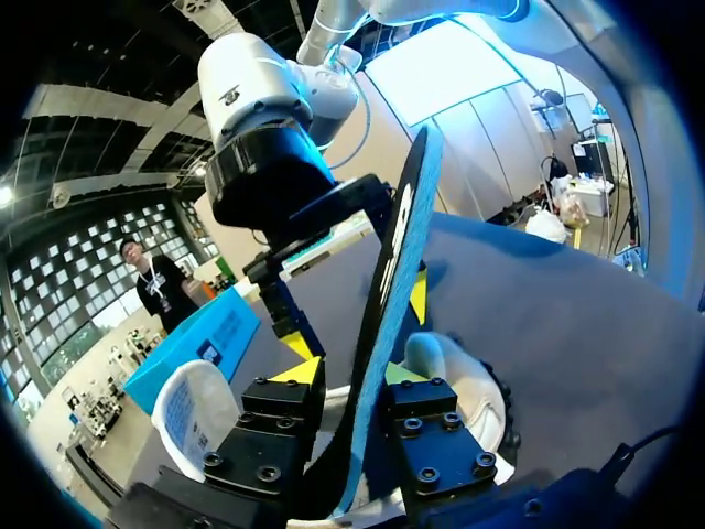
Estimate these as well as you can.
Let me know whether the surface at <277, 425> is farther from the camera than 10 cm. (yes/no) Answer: No.
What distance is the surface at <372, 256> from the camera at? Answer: 65 cm.
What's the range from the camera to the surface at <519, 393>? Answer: 13 cm.
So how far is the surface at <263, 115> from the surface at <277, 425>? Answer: 20 cm.
